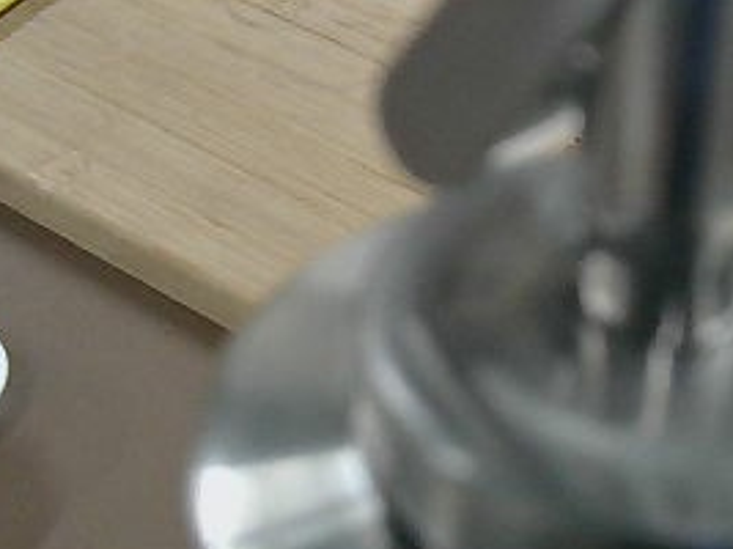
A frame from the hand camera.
Is the surface at x=451, y=528 further away from the camera than the surface at x=542, y=163?
Answer:
no
Tell me how much more distant the surface at x=160, y=45 is than the surface at x=597, y=185. I need it in meters.
Answer:
0.31 m
In terms of distance from the camera, does the surface at x=155, y=481 exceed the surface at x=361, y=500?
Answer:
yes
Say the depth of the surface at x=687, y=371. I need it in meters.
Answer:
0.11 m
Estimate how far the surface at x=160, y=45 lies from the surface at x=687, y=371 in the physical scene. I need it in meters.
Answer:
0.33 m
